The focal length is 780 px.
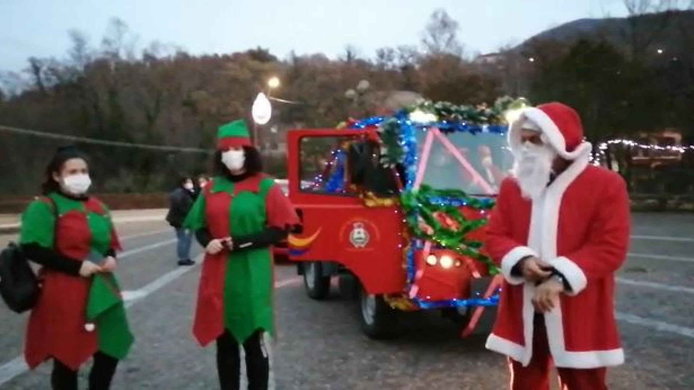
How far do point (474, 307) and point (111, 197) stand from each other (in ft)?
120

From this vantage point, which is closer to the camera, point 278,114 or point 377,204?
point 377,204

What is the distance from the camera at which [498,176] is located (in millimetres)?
6945

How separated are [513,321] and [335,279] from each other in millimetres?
7814

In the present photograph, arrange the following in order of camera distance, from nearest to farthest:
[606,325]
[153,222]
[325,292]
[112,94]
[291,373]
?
[606,325] < [291,373] < [325,292] < [153,222] < [112,94]

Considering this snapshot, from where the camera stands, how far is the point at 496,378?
235 inches

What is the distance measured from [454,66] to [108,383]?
4667cm

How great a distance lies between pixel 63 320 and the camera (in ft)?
13.9

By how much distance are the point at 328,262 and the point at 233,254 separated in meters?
4.08

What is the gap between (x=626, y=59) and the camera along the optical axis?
33781mm

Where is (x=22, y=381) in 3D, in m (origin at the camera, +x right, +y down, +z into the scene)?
(-2.47, 1.43, 5.93)

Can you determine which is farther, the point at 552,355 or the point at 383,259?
the point at 383,259

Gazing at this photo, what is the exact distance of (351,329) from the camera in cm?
795

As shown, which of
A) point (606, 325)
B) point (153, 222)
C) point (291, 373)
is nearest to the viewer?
point (606, 325)

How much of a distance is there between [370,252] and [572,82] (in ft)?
89.1

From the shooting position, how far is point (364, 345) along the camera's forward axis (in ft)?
23.5

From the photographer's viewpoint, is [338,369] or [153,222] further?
[153,222]

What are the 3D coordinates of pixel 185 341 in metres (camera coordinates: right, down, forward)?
(-1.54, 1.39, 7.40)

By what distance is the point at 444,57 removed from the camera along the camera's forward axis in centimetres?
5269

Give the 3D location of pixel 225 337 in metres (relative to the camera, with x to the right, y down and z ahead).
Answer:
(-0.71, 0.84, 4.56)

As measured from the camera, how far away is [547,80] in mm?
32969

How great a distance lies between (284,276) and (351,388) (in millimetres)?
7009

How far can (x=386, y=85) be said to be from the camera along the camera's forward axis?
5056cm
